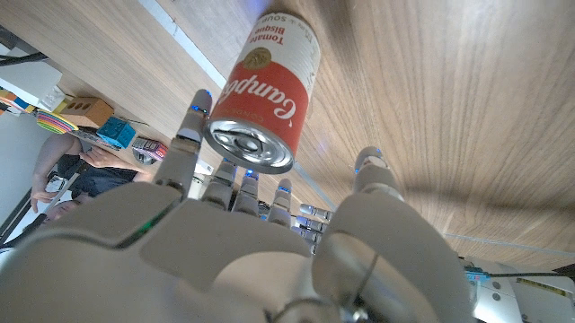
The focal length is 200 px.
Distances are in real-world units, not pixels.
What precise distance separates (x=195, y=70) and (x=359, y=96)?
0.189m

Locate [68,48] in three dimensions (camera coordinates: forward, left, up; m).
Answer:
(0.266, 0.286, 0.145)

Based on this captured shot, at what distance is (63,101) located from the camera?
501mm

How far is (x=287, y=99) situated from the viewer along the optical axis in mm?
133

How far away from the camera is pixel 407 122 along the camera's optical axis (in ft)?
0.701

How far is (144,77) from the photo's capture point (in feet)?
0.904

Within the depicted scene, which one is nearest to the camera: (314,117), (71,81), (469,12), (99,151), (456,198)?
(469,12)

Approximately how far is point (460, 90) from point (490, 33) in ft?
0.147

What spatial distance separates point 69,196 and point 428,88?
160.7 centimetres

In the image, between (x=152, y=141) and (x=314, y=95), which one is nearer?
(x=314, y=95)

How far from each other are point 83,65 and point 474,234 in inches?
30.25

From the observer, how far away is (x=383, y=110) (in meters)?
0.209

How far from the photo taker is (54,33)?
248 mm

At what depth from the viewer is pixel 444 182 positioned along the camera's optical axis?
11.46 inches

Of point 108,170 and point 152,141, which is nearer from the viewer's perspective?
point 152,141

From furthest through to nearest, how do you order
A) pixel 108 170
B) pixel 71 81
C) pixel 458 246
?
pixel 108 170 > pixel 458 246 > pixel 71 81

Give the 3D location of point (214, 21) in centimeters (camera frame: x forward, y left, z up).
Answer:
(17.5, 6.1, 11.8)

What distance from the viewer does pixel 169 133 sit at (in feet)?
1.367

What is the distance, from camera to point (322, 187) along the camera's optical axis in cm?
44.5

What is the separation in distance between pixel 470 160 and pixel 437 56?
0.153 meters

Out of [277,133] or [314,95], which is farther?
[314,95]

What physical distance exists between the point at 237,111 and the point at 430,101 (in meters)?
0.177

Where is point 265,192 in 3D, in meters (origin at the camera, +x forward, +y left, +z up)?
(0.607, 0.055, -0.074)
